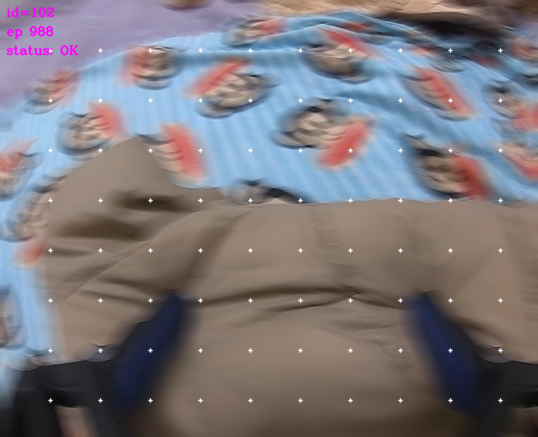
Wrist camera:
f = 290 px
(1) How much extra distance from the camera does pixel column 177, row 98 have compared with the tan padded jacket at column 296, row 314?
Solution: 16.7 cm
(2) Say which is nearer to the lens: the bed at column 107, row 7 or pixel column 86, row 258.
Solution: pixel column 86, row 258
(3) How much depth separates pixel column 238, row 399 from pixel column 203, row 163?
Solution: 14.6 cm
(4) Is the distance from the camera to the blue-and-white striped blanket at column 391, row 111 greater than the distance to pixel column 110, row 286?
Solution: yep
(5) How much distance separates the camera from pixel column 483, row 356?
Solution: 6.2 cm
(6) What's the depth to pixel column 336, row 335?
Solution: 10.3 cm
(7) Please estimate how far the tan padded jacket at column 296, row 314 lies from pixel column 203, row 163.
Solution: 16.6 cm
